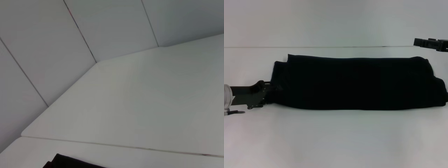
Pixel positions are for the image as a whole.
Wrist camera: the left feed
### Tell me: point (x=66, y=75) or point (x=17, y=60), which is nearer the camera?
point (x=17, y=60)

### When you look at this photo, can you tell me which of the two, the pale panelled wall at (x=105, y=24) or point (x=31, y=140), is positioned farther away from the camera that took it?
pale panelled wall at (x=105, y=24)

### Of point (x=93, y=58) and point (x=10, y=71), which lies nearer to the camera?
point (x=10, y=71)

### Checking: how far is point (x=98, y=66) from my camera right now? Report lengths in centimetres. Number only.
112

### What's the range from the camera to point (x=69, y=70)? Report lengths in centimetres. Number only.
107

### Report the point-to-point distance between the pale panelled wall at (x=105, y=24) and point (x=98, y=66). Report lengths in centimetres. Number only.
23

